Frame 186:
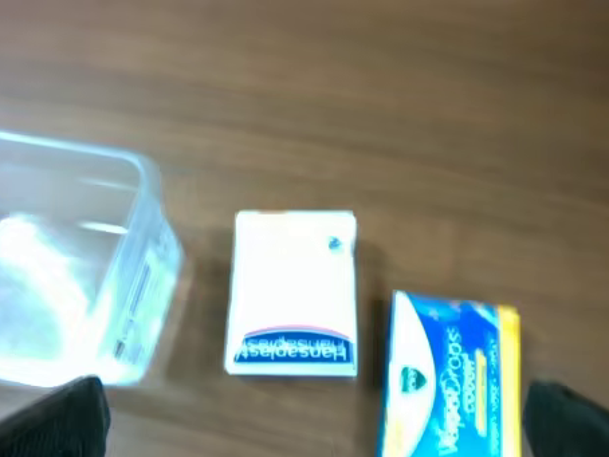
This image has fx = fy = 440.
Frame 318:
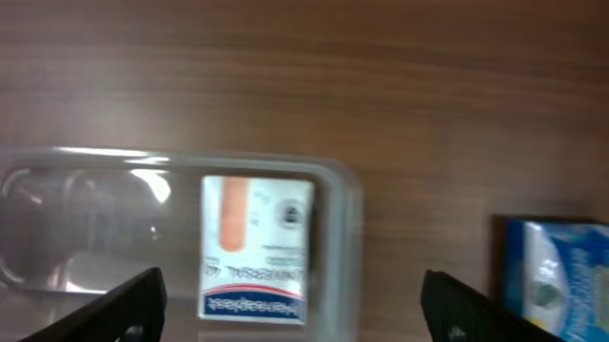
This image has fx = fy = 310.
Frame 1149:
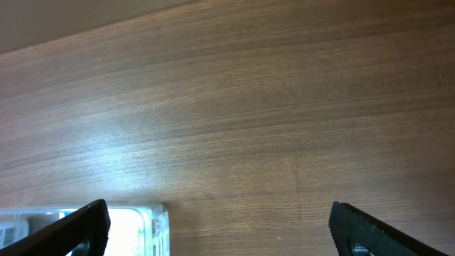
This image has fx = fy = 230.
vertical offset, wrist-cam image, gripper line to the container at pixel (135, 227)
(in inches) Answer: 7.3 in down
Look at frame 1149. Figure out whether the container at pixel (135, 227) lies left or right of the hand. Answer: left
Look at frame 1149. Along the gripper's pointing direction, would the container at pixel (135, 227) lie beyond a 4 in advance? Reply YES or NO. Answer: YES
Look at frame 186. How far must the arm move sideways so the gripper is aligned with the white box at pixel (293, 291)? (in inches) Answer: 0.9 in to the left
